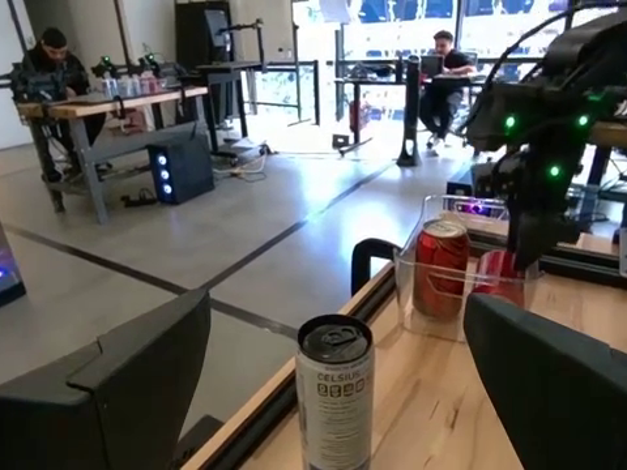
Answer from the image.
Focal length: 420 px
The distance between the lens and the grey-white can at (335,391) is 0.3 metres.
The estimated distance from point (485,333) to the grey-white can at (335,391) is 0.2 metres.
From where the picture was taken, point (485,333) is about 0.1 metres away.
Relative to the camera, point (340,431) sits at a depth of 0.3 metres.
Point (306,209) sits 3.2 metres from the camera.
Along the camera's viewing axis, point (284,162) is 4.4 metres out.
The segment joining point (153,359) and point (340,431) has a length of 0.3 metres.
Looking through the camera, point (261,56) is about 4.3 metres away.
